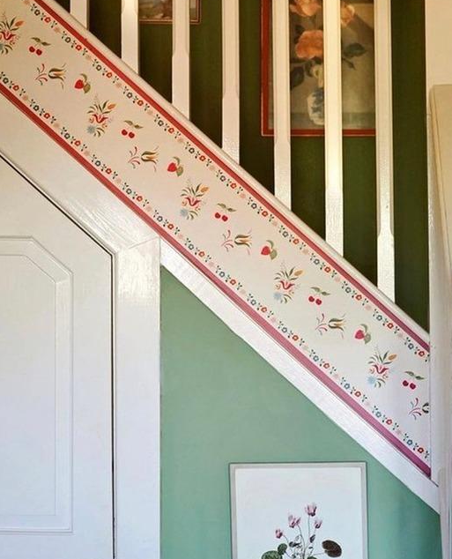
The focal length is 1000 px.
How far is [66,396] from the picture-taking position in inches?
90.9

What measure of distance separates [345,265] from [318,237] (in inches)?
3.4

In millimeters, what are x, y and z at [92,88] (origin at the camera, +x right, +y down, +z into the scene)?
(-301, -429, 2253)

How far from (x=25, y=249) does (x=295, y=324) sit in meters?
0.64

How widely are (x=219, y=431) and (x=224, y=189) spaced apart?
54 centimetres

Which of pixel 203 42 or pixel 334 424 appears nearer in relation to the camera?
pixel 334 424

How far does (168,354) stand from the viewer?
2273mm

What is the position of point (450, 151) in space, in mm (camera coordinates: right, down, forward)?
(461, -263, 2035)

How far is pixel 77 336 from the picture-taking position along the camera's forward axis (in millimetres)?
2302

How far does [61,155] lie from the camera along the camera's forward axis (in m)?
2.27

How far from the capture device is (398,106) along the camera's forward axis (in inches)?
126

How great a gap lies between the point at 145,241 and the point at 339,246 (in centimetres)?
43

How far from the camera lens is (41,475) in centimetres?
232

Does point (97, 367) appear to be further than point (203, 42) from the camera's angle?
No

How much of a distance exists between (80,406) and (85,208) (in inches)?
17.6

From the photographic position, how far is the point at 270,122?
127 inches

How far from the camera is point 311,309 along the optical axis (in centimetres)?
221

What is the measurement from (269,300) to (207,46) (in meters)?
1.31

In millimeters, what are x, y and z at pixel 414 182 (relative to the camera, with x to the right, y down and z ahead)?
(608, -311, 3208)

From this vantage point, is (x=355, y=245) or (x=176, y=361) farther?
(x=355, y=245)

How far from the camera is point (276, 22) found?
7.30 feet
